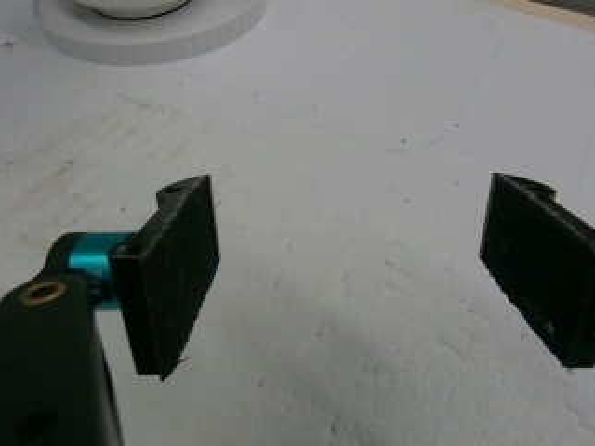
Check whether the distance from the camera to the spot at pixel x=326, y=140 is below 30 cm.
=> Yes
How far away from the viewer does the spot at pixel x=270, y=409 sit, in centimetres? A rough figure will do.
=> 14 cm
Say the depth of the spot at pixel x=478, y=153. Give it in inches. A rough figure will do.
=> 8 in
